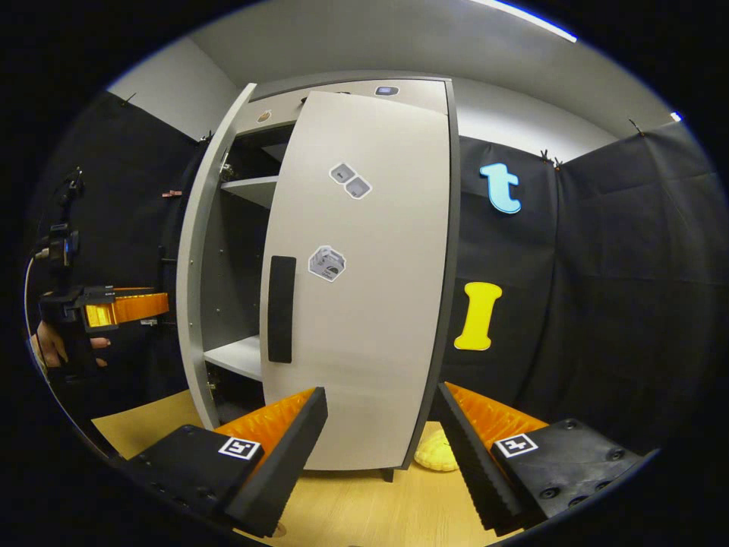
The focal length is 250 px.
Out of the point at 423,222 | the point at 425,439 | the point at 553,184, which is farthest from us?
the point at 553,184

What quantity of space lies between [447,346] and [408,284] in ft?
2.311

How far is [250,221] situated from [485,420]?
67.0 cm

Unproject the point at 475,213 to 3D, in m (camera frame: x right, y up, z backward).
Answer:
(0.445, 0.276, -0.878)

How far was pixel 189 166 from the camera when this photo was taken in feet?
2.417

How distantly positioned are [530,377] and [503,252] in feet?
2.149

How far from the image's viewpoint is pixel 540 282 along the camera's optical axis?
2.685 feet

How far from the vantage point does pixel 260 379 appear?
0.417 m

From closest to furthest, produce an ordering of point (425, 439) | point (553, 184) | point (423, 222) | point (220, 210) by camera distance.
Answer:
point (423, 222) → point (220, 210) → point (425, 439) → point (553, 184)

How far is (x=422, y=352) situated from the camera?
33.1 centimetres

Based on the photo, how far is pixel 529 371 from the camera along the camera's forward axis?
2.693 ft

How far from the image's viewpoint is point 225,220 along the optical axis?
1.626ft

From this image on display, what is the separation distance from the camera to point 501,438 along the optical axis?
6.4 centimetres

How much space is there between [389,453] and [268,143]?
83.8 centimetres

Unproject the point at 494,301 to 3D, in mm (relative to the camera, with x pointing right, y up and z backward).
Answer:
(516, -123, -860)

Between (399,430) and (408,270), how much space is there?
31.4 cm

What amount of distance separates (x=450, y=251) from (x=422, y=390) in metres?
0.246

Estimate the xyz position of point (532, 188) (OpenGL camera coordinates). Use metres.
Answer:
(0.750, 0.446, -0.839)

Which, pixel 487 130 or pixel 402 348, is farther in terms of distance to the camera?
pixel 487 130

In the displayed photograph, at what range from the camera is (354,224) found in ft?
1.080

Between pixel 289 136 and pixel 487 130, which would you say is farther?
pixel 487 130

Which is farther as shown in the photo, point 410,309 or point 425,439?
point 425,439

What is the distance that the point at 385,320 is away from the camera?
13.06 inches
